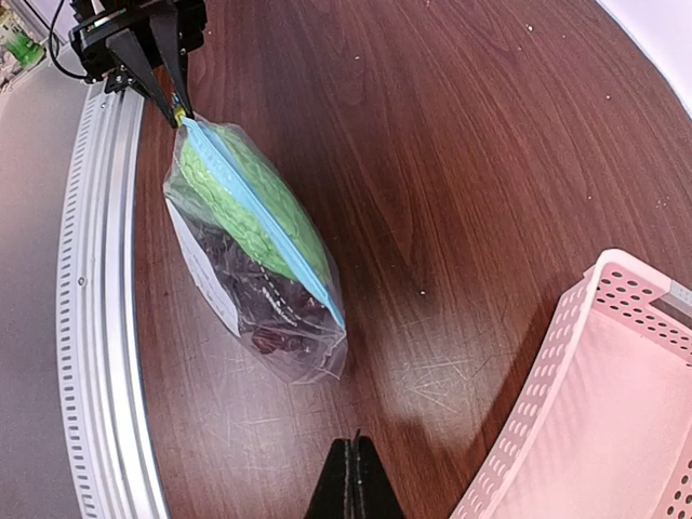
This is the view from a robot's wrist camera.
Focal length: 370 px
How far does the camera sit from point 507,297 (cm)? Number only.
28.3

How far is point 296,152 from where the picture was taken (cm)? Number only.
35.1

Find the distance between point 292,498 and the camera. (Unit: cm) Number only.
25.3

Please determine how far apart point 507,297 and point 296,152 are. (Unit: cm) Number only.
23.8

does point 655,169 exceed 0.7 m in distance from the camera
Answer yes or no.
No

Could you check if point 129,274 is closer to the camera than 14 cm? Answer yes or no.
No

